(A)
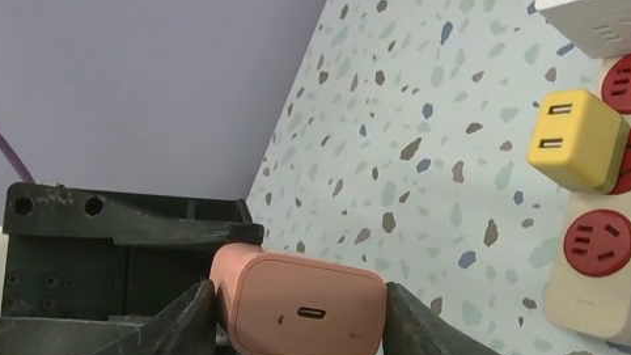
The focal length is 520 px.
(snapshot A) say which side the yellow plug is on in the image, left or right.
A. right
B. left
A. right
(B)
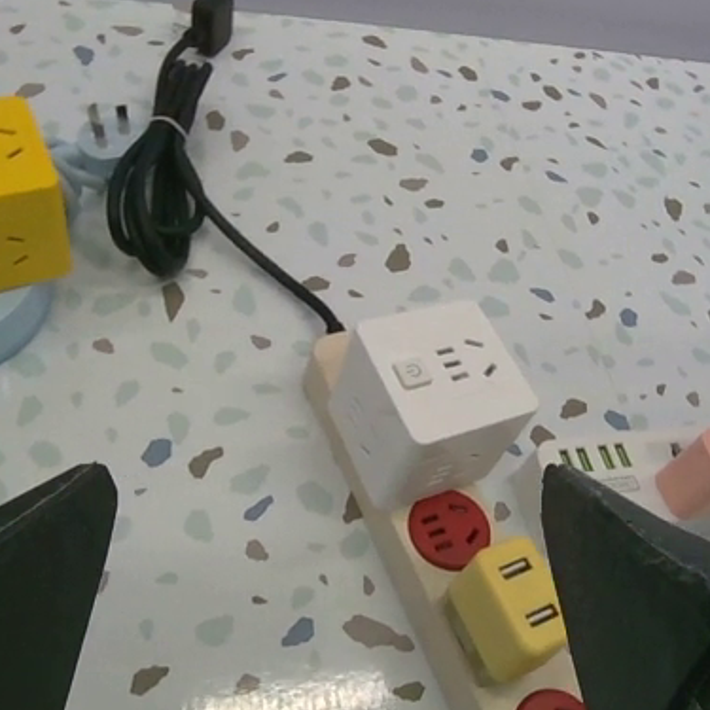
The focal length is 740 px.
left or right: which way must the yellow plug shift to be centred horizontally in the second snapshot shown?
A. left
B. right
A. left
